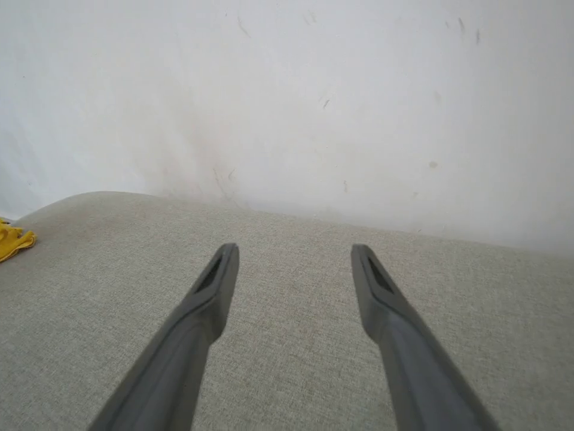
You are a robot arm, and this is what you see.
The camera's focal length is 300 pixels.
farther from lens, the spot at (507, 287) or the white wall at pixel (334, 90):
white wall at pixel (334, 90)
